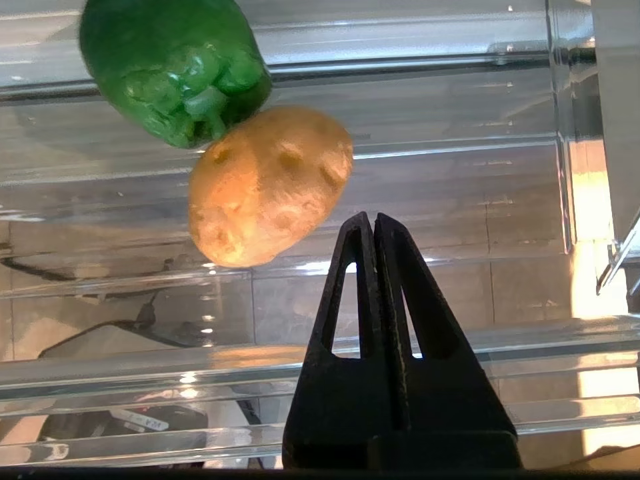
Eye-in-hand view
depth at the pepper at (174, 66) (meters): 0.184
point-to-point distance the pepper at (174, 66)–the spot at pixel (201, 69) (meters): 0.011
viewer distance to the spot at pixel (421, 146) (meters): 0.304
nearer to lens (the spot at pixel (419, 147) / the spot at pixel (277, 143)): spot at pixel (277, 143)
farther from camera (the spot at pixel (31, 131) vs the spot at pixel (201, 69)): spot at pixel (31, 131)
